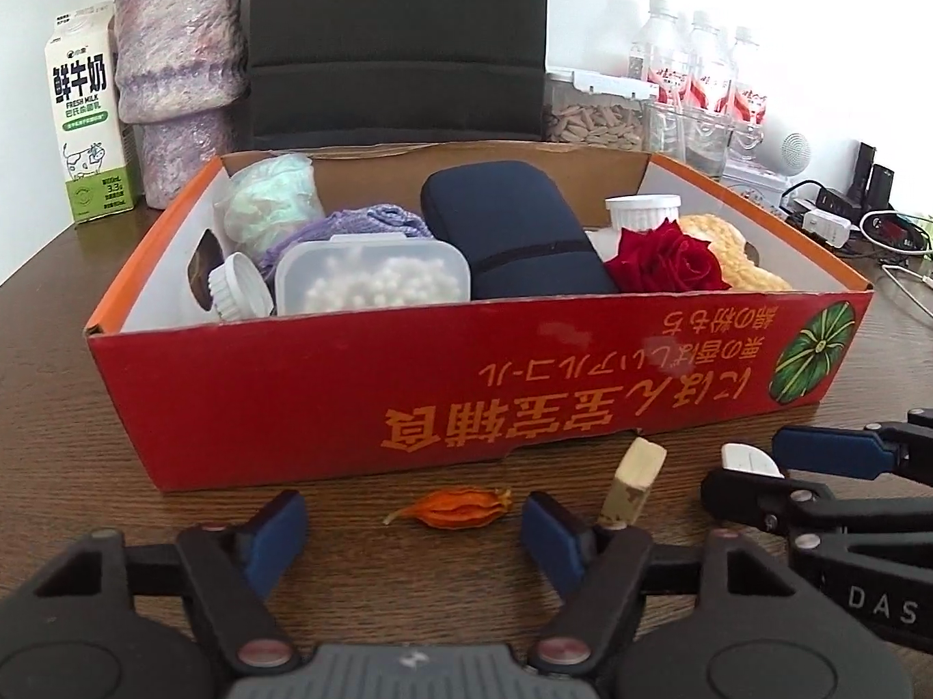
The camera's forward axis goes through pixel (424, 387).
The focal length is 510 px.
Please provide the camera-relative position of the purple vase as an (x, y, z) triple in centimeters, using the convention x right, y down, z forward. (-20.9, -26.4, 35.8)
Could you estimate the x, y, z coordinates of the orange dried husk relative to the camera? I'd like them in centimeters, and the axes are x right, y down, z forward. (1.2, 4.2, 15.9)
